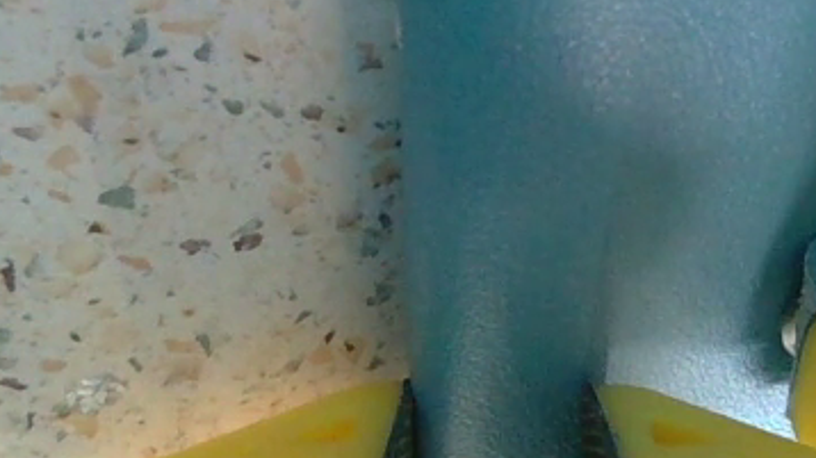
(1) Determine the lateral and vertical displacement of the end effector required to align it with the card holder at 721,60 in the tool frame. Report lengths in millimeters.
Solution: Move the gripper 19 mm to the right and 40 mm up.
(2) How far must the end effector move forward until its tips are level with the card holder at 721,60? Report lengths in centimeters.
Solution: 0.6 cm or so.
